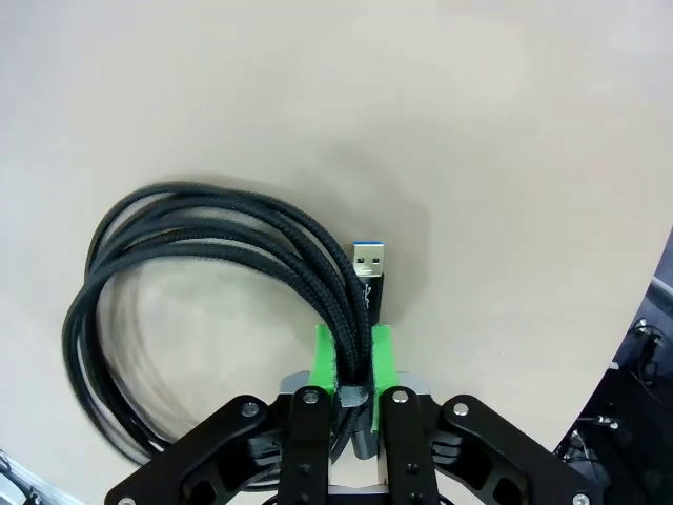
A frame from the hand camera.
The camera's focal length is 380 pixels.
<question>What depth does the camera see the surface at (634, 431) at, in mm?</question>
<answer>It's 863 mm away.</answer>
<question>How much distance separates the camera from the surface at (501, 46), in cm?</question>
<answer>It's about 11.9 cm away.</answer>
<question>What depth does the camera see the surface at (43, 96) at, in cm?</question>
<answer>It's about 12.9 cm away.</answer>
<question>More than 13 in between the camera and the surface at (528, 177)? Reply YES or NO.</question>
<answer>NO</answer>
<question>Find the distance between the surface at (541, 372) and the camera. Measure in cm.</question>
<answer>Roughly 16.2 cm.</answer>
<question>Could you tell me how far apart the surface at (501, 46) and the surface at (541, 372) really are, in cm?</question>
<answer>It comes to 14.8 cm.</answer>
